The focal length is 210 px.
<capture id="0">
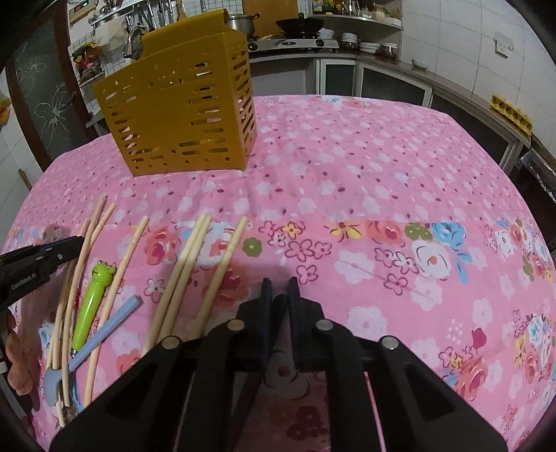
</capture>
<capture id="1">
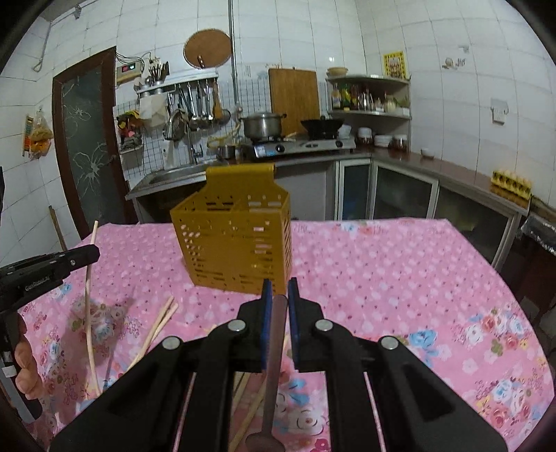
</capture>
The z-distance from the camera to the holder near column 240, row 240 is 25.6cm.
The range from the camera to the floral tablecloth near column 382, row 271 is 31.3cm.
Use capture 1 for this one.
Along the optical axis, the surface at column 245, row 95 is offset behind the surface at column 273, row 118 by 19.2cm.
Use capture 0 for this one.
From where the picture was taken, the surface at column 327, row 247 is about 14.0cm away.
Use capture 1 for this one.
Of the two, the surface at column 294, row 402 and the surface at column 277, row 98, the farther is the surface at column 277, row 98.
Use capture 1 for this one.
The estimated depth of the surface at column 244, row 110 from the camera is 141.8cm.
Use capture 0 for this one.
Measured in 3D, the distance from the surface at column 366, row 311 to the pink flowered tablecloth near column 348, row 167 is 13.3cm.
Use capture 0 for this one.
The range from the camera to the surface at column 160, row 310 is 11.5cm.
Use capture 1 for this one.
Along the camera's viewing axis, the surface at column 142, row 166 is 129.9cm out.
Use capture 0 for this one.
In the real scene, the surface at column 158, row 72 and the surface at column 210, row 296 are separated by 17.9cm, point to point.
